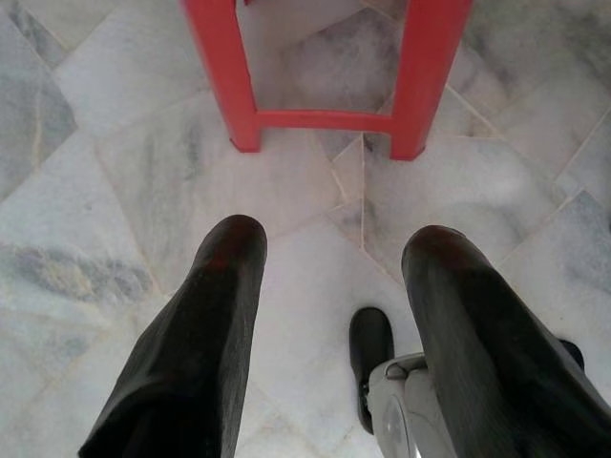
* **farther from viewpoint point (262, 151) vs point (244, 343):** Point (262, 151)
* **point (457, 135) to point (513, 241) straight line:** 200 millimeters
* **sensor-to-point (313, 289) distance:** 641 millimeters
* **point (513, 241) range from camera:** 633 millimeters
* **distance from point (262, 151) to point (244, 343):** 619 millimeters
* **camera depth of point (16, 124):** 723 millimeters
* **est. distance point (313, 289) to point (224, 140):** 303 millimeters
